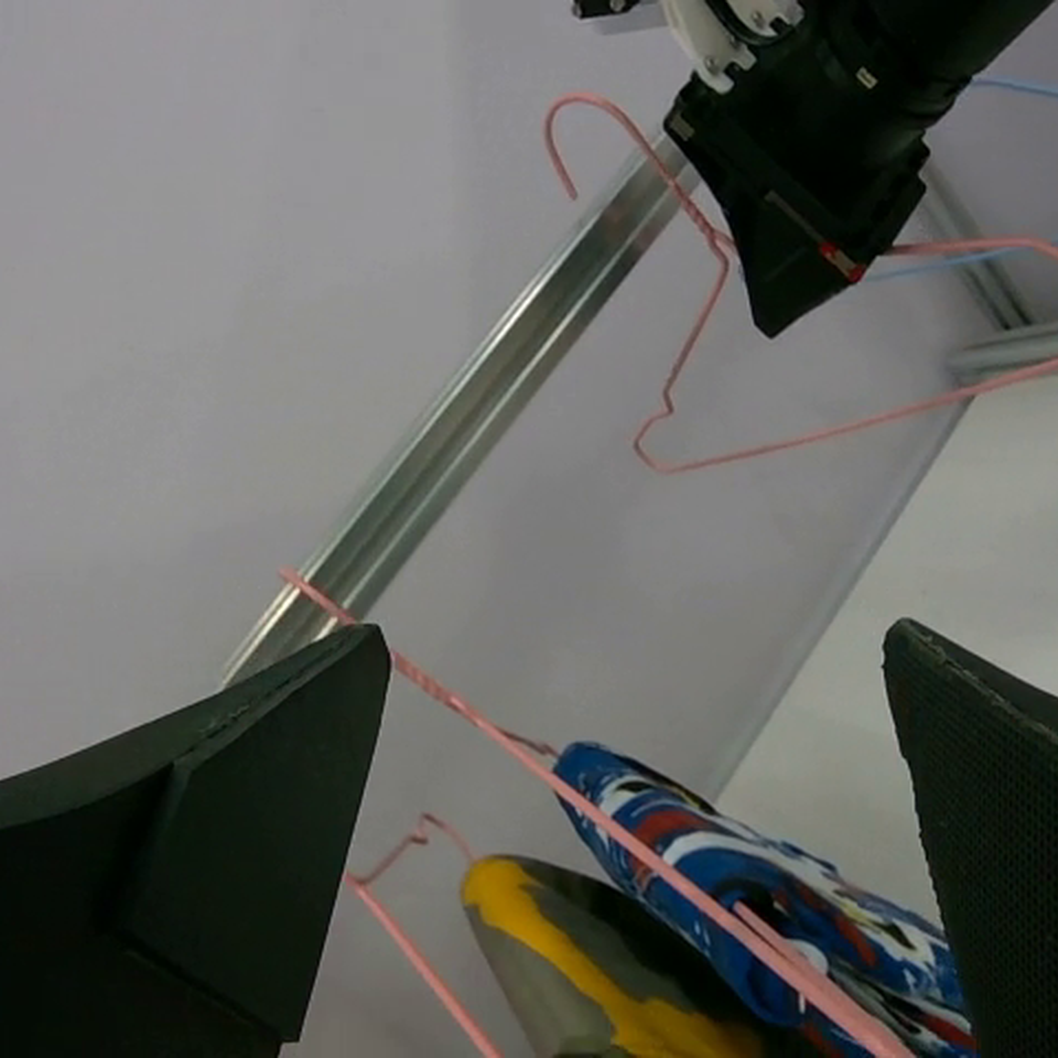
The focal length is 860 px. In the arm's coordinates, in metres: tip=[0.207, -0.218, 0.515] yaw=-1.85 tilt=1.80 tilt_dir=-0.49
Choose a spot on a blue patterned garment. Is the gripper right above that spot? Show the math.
Blue patterned garment: pixel (787, 882)
Where the gripper would land: below the image
Offset right in the image ≈ -0.106 m
Offset up in the image ≈ 0.124 m
Image right, in the arm's axes = (cos(yaw), sin(yaw)) = (cos(-1.85), sin(-1.85)) = (-0.276, -0.961)
Image up, in the arm's axes = (-sin(yaw), cos(yaw)) = (0.961, -0.276)
Move = offset right × image right + offset up × image up = -0.106 × (-0.276, -0.961) + 0.124 × (0.961, -0.276) = (0.148, 0.068) m
Goal = tip + move = (0.207, -0.218) + (0.148, 0.068) = (0.355, -0.150) m
Length of the move = √(0.148² + 0.068²) = 0.163 m
Lined up (within 0.02 m)? 0.163 ≥ 0.02, so no
